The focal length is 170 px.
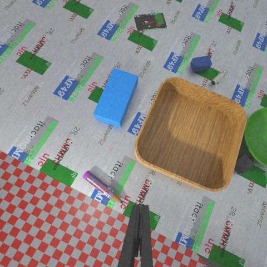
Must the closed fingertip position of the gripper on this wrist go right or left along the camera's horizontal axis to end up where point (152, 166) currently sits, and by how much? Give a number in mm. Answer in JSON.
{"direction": "right", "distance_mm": 31}

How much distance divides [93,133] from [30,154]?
0.138m

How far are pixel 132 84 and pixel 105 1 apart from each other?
0.292 metres

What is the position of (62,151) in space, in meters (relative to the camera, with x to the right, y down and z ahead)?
(-0.153, 0.040, 0.391)

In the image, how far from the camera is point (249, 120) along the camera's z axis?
37.0 centimetres

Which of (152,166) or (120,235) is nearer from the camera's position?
(152,166)

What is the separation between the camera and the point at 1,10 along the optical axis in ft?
1.578

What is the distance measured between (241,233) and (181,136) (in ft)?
0.803

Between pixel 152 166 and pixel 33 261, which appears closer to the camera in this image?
pixel 152 166

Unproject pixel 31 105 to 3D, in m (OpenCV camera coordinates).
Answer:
(-0.232, -0.066, 0.417)

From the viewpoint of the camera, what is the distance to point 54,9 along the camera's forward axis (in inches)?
19.07

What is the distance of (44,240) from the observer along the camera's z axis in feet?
3.291

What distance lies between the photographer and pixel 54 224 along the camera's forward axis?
1.022m

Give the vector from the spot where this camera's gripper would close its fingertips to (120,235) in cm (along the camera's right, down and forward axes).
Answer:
(-7.5, 52.8, 86.0)

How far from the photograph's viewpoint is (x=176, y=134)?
39.5 cm

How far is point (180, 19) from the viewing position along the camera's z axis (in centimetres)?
48.1

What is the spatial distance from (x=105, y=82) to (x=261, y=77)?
1.393 ft

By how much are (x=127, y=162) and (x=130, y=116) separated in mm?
109

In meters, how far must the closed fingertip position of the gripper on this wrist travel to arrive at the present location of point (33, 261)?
1.178

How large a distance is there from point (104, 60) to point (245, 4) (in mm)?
479

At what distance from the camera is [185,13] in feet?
1.596

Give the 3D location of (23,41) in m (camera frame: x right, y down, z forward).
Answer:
(-0.274, -0.231, 0.459)

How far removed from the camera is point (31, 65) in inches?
17.42
